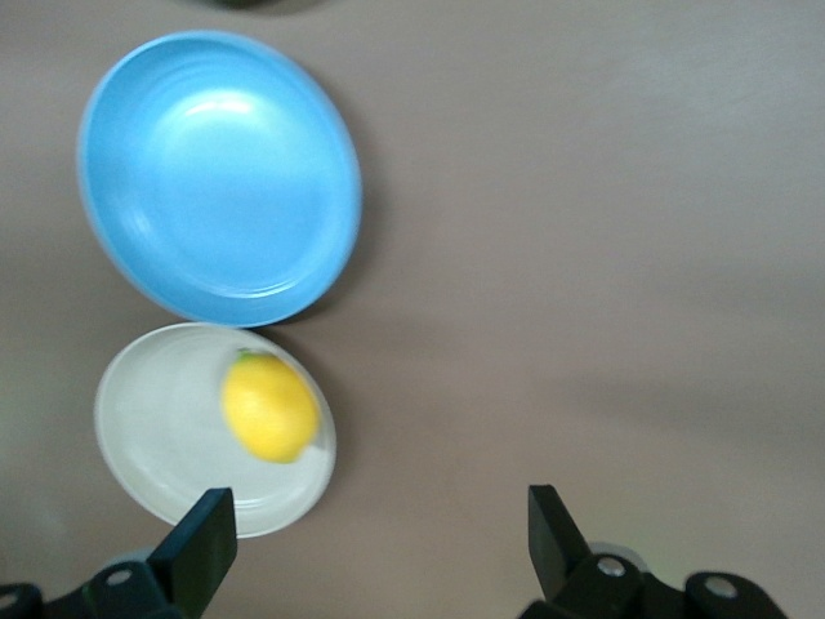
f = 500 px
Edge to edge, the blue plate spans 7.7 inches.
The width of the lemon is 3.2 inches.
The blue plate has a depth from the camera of 14.0 inches.
